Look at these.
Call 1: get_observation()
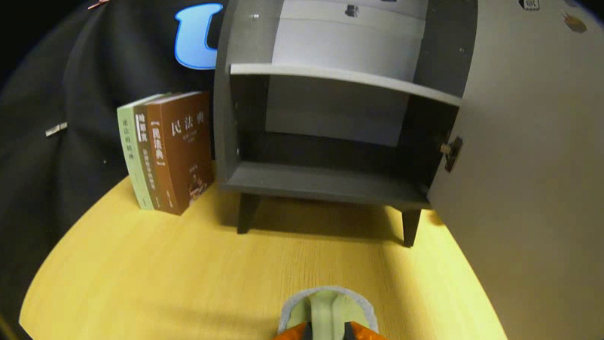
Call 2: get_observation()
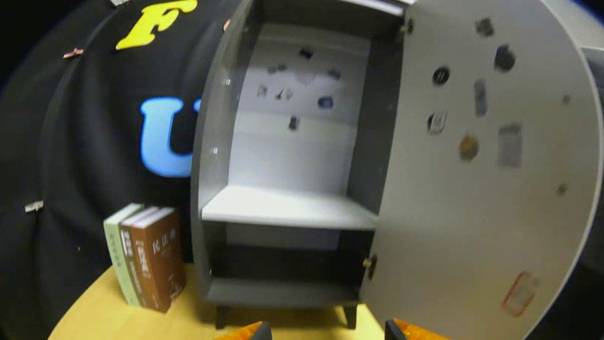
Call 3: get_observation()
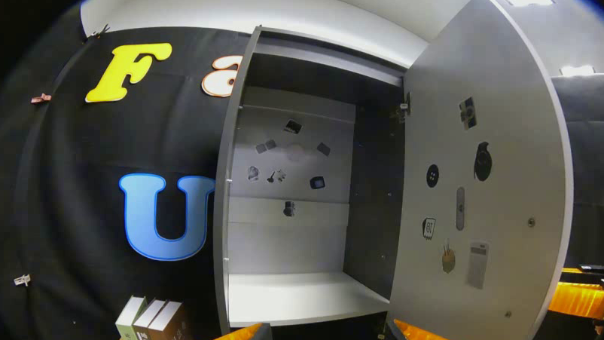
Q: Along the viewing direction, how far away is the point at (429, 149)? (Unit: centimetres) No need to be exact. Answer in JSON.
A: {"value_cm": 41}
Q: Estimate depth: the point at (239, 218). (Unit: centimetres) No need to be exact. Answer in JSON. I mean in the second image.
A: {"value_cm": 39}
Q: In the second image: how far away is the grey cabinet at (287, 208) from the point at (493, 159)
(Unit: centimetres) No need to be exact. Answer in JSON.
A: {"value_cm": 38}
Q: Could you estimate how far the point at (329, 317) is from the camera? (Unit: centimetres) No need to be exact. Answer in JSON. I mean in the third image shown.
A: {"value_cm": 36}
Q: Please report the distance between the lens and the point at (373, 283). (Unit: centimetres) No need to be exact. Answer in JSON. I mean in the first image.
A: {"value_cm": 32}
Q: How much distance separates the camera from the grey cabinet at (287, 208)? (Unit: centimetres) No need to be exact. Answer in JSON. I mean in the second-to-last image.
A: {"value_cm": 48}
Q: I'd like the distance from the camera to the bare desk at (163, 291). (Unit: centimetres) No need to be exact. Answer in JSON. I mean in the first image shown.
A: {"value_cm": 27}
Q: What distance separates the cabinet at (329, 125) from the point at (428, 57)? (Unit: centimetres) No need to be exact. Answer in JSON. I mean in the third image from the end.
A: {"value_cm": 31}
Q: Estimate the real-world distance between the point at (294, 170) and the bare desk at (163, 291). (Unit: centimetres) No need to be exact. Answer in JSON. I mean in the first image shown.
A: {"value_cm": 30}
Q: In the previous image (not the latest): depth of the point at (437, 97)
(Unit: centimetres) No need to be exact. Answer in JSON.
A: {"value_cm": 32}
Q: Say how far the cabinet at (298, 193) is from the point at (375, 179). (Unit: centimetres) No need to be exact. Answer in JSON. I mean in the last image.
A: {"value_cm": 23}
